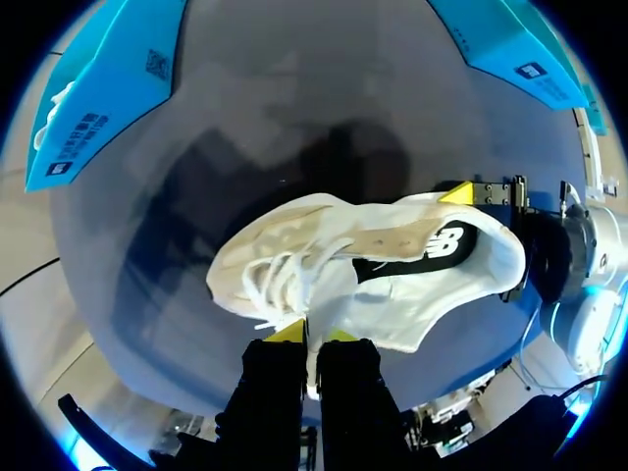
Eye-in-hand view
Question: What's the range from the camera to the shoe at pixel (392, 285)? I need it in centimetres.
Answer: approximately 18.0 cm

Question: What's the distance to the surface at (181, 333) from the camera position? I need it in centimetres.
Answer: approximately 25.8 cm

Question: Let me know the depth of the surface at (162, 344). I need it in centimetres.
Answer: approximately 27.1 cm

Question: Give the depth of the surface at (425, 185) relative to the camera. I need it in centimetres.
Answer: approximately 20.0 cm

